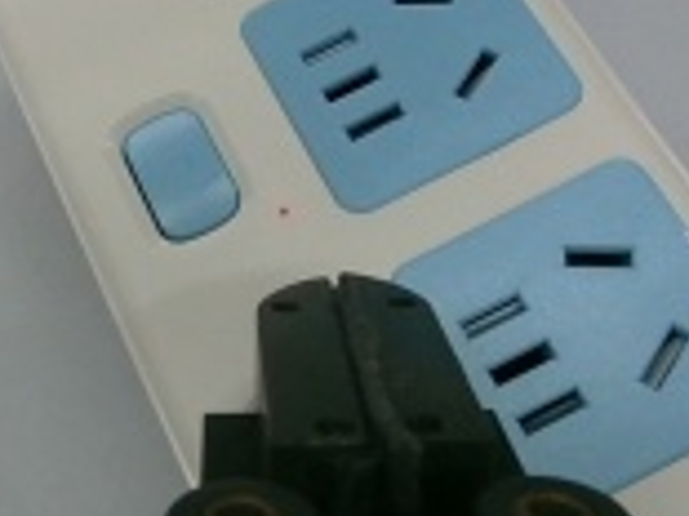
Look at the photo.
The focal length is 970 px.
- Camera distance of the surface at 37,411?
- 14.4 centimetres.
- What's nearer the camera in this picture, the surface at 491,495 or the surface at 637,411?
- The surface at 491,495.
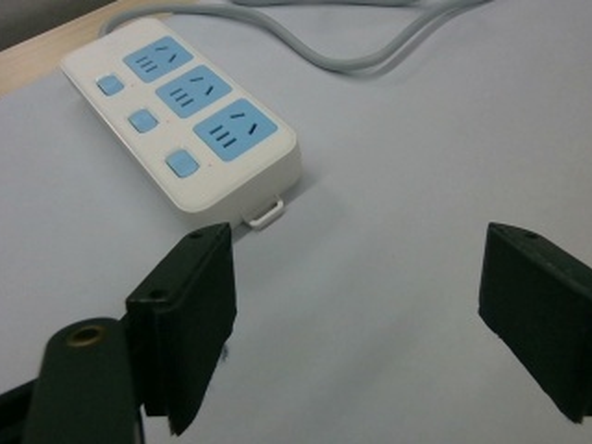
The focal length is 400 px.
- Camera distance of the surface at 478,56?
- 27.6 centimetres.
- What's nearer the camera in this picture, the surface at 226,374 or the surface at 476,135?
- The surface at 226,374.
